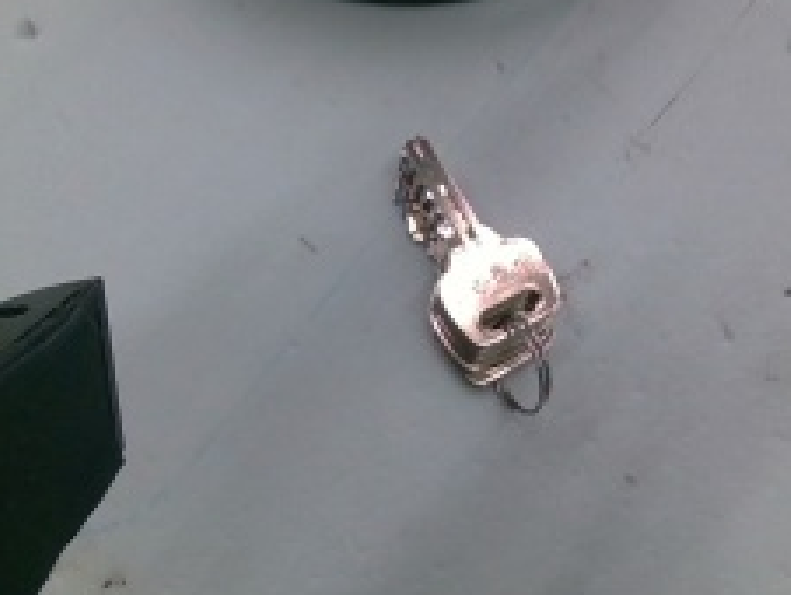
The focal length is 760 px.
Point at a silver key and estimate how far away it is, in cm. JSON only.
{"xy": [498, 295], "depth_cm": 16.2}
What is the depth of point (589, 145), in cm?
18.3
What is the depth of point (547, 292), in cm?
16.3
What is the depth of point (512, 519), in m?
0.16
